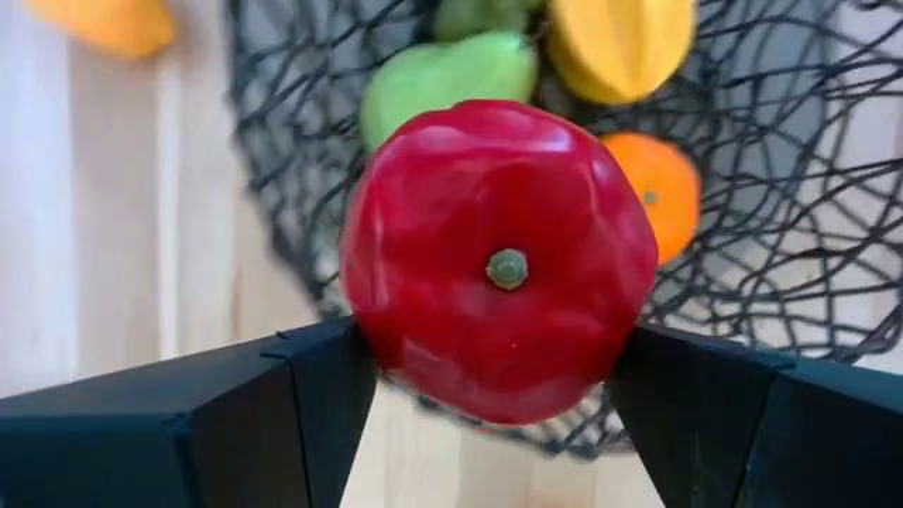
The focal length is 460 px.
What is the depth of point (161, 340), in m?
0.279
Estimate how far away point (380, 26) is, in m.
0.270
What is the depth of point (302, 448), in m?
0.065
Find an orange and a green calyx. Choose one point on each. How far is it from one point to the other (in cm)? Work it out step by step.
Orange: at (659, 170), depth ≈ 22.6 cm
Green calyx: at (505, 268), depth ≈ 8.3 cm
Offset in the image plane ≈ 10.3 cm
Depth offset = 22.6 − 8.3 = 14.3 cm
Straight-line distance = √(offset in the image plane² + depth offset²) = √(10.3² + 14.3²) = 17.6 cm
